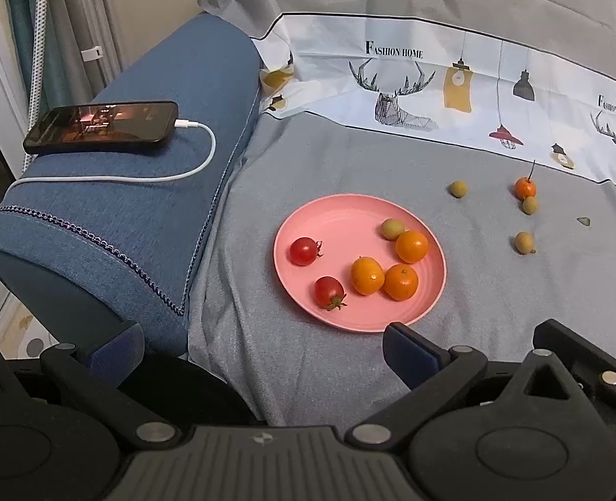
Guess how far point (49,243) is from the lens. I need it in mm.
225 mm
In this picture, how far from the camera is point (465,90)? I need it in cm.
68.0 cm
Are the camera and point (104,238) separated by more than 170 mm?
yes
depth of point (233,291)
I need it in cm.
35.6 cm
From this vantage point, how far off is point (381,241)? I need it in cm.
44.8 cm
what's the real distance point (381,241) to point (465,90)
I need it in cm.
47.0 cm
